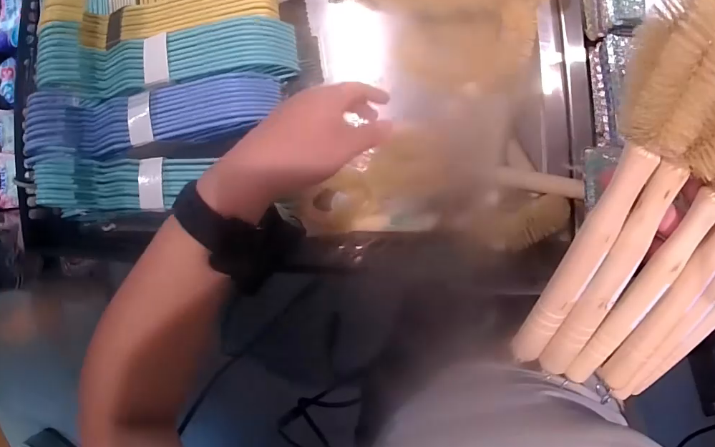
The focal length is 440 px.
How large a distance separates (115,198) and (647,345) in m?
0.540

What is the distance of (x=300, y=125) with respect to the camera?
0.940ft

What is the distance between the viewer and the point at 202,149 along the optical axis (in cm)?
48.3

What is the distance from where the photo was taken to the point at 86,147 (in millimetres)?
457

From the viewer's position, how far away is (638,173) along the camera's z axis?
0.181 m

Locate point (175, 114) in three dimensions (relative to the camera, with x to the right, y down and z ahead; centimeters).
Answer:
(-21.2, -11.7, 46.1)

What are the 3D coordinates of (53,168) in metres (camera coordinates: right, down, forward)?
(-0.385, -0.055, 0.450)

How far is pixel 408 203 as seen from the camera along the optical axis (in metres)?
0.477

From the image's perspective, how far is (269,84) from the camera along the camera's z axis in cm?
48.8

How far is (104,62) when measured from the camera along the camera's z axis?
434mm

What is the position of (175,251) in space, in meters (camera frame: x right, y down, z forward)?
(-0.116, 0.019, 0.262)

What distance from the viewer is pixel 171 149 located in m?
0.469

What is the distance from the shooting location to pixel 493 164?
0.429 meters
